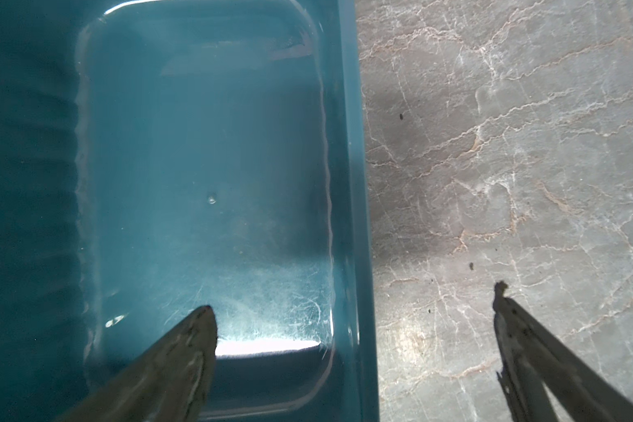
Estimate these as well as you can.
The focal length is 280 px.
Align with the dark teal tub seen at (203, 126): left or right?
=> left
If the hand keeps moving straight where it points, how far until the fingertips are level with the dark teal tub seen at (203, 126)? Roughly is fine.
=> 9 centimeters
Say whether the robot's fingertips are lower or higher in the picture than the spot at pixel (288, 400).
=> higher
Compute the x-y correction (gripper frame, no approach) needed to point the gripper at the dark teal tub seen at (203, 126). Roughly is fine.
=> left 9 centimeters, up 4 centimeters
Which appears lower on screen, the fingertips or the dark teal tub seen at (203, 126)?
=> the fingertips
